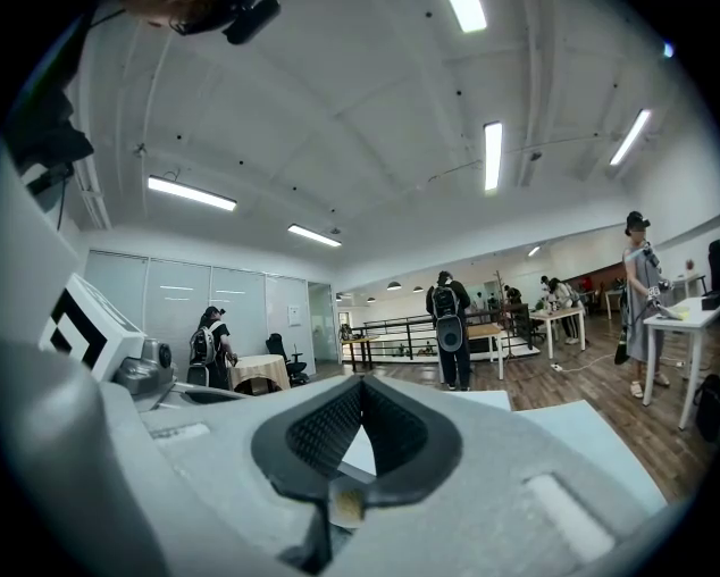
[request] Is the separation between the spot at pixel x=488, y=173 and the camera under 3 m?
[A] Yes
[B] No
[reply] A
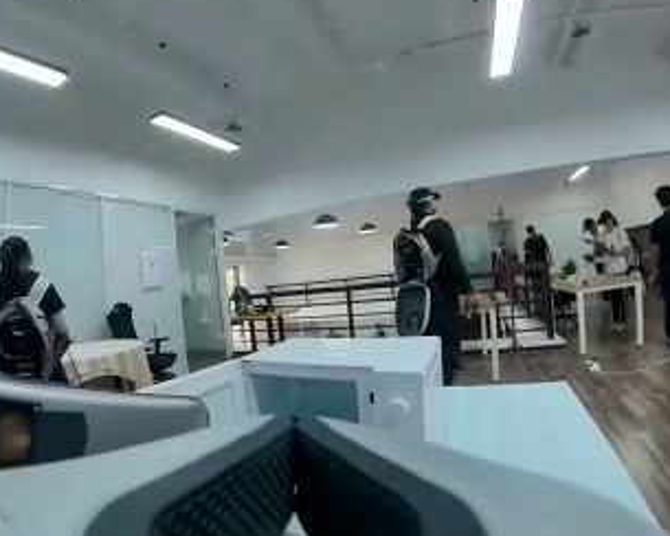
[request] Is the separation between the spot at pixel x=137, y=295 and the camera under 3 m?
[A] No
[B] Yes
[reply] A
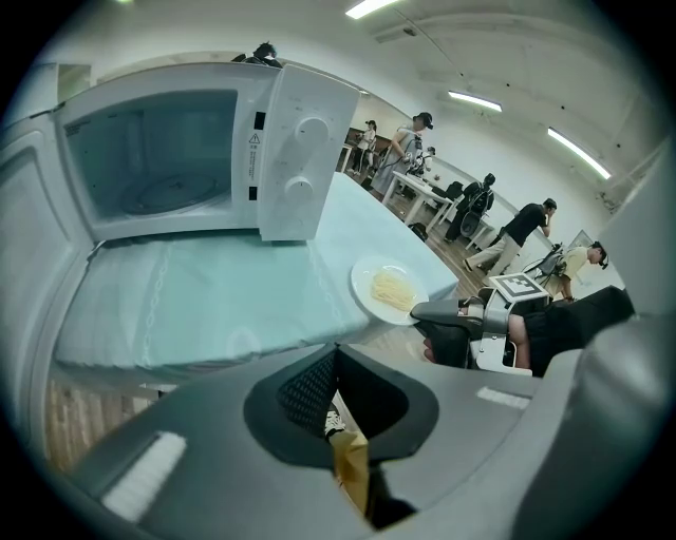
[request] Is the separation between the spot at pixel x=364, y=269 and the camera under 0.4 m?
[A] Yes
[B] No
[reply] A
